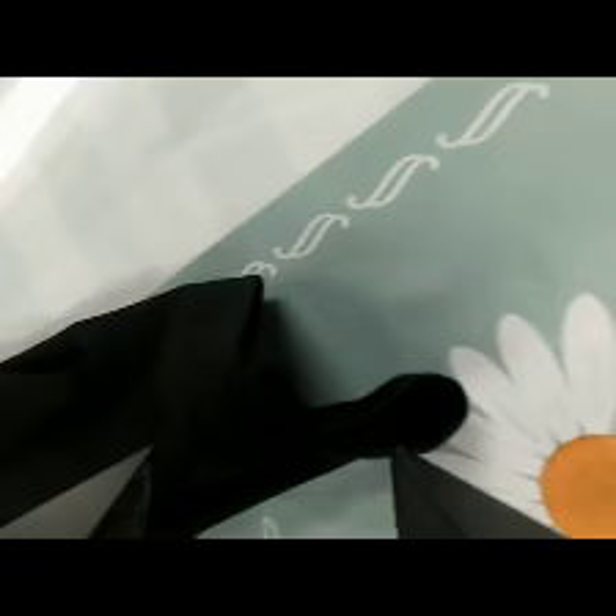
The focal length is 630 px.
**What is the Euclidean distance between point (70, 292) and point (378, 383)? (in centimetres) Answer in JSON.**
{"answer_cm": 16.3}

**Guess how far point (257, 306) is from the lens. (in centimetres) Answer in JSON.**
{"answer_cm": 24.2}

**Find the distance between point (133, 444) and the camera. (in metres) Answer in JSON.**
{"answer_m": 0.277}

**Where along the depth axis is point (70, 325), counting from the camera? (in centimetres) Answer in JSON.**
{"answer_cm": 30.1}

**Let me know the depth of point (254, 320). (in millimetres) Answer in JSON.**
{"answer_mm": 242}

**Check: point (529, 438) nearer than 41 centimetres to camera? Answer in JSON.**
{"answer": true}

